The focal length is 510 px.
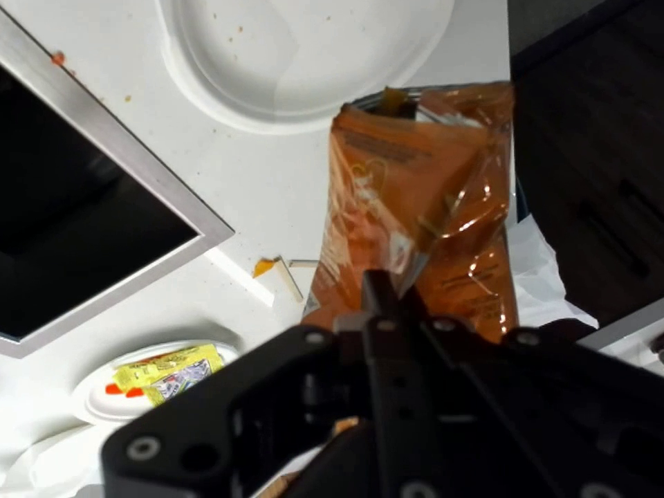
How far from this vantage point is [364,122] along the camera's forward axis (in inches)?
6.42

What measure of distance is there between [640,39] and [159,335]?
1.363 meters

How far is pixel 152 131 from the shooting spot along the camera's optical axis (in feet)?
0.817

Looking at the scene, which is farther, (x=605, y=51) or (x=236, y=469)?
(x=605, y=51)

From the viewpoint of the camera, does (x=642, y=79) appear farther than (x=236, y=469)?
Yes

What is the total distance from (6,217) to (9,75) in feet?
0.297

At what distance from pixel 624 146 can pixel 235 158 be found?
1.210m

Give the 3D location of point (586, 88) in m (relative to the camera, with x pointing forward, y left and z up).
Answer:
(1.303, -0.622, 0.395)

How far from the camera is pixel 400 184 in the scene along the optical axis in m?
0.154

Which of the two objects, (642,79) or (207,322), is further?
(642,79)

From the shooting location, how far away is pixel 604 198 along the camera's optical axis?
4.007 feet

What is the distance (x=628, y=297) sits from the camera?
1.138 metres

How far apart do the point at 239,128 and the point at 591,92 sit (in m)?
1.281

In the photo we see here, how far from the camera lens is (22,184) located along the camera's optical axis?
9.71 inches

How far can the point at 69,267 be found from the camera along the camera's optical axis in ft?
1.000

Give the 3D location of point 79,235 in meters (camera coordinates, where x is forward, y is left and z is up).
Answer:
(0.288, 0.149, 0.008)

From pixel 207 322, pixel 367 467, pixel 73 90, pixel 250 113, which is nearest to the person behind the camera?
pixel 367 467

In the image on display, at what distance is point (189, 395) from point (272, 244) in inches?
10.48

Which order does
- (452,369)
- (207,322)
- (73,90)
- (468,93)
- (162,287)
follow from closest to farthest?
(452,369) < (468,93) < (73,90) < (162,287) < (207,322)

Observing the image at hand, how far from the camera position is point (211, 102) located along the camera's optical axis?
239mm

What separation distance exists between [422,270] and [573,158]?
4.158ft

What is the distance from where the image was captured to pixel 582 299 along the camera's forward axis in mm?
1191

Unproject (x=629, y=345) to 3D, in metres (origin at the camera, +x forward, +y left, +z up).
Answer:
(1.153, -0.639, -0.209)
